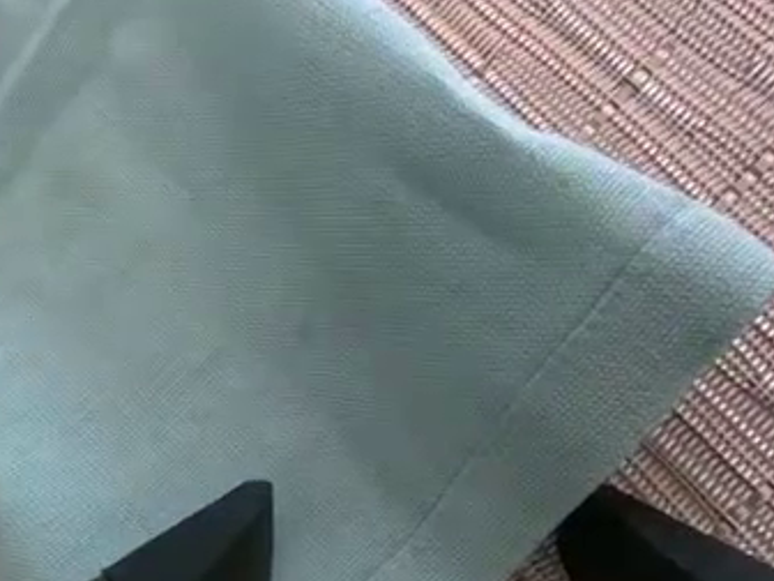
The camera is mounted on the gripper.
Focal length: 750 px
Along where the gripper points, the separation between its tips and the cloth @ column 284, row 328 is 25 mm.
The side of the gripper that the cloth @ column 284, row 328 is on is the left.
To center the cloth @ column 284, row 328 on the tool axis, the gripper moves 26 mm left and 23 mm up.
